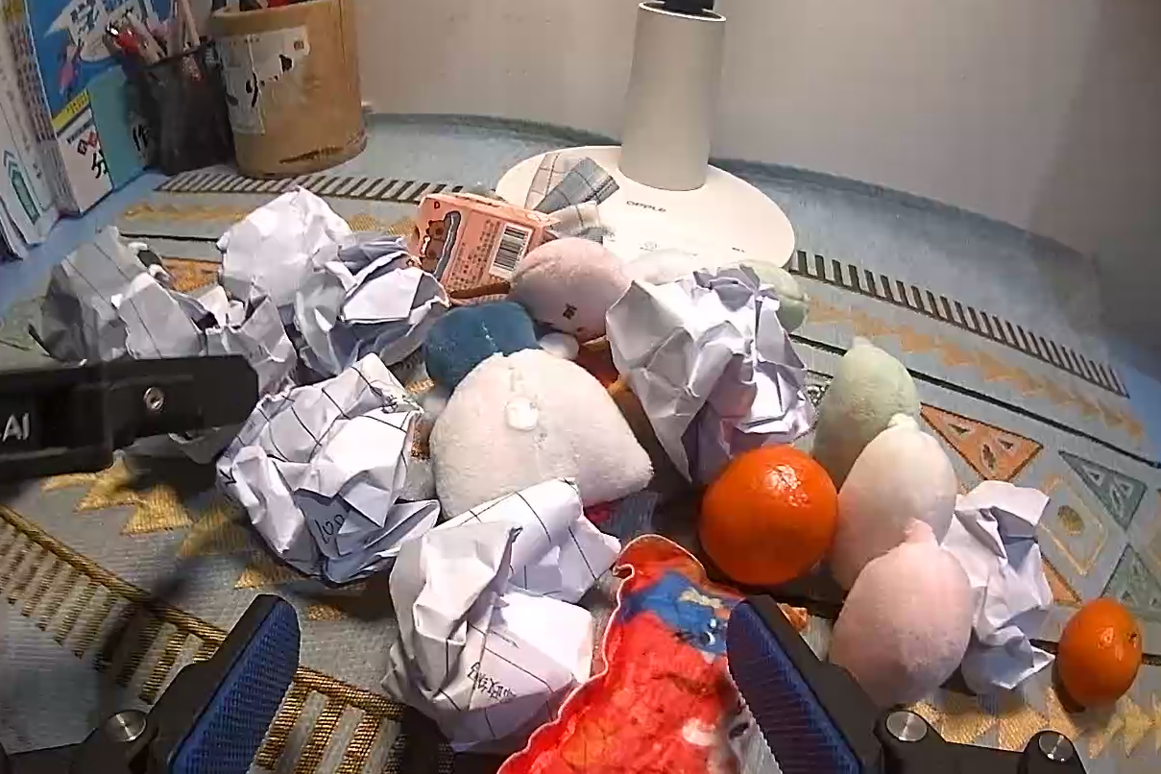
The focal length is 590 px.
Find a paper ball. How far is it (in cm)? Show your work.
Position in the image: (501, 625)
Endpoints: (389, 589), (595, 635)
Size in pixels = sqrt((595 - 389)**2 + (635 - 589)**2) = 211 px
Actual size ~ 4.8 cm
Distance from the camera = focal length * actual size / size in pixels = 590 * 4.8 / 211 = 13.4 cm
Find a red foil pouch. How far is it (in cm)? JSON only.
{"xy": [636, 740], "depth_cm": 11.2}
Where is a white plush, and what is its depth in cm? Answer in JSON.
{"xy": [530, 443], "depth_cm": 15.4}
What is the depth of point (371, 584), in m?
0.163
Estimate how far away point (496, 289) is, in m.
0.224
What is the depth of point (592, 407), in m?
0.160
